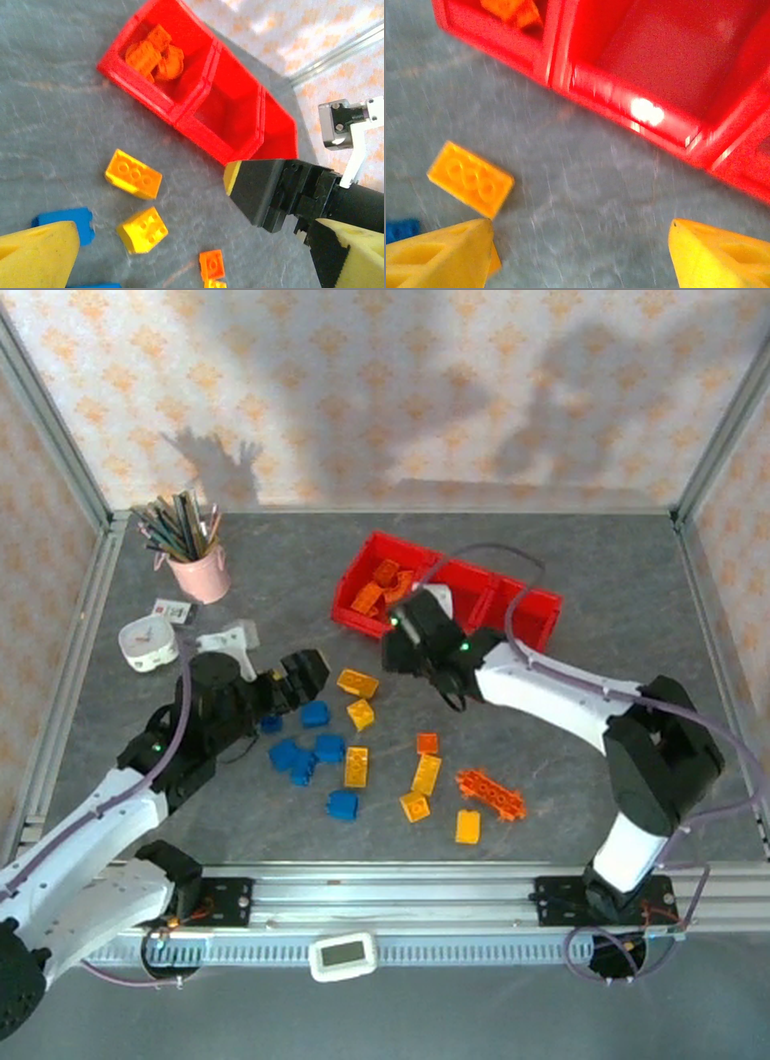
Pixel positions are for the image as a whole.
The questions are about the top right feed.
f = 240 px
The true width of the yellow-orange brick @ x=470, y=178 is 3.5 cm.
